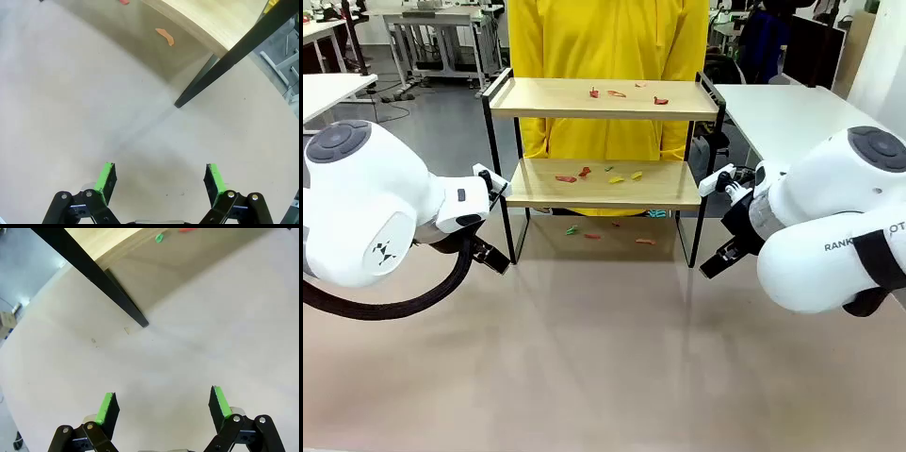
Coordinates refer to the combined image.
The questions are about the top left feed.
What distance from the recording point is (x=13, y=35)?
25.5cm

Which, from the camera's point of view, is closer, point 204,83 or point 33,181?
point 204,83

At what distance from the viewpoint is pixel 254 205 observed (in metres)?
0.073

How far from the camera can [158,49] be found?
0.282 meters

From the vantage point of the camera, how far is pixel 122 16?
0.287 meters

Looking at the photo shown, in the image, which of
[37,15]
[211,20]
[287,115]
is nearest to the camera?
[211,20]

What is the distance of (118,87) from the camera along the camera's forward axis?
0.861 ft

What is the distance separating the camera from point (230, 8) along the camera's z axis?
0.121 m

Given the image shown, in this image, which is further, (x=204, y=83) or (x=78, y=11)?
(x=78, y=11)

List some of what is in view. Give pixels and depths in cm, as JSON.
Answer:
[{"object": "orange scrap", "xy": [165, 35], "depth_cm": 28.7}]

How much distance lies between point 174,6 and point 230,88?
0.221 meters

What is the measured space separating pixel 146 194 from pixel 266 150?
250mm

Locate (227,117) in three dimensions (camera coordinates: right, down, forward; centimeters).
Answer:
(13.9, 0.4, 27.6)

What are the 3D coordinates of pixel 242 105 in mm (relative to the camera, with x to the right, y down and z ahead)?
(176, -20, 284)

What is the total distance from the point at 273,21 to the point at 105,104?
239 millimetres

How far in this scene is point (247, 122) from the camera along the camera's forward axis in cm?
28.0

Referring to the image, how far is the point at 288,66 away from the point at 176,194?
208.1 centimetres

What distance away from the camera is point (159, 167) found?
250mm
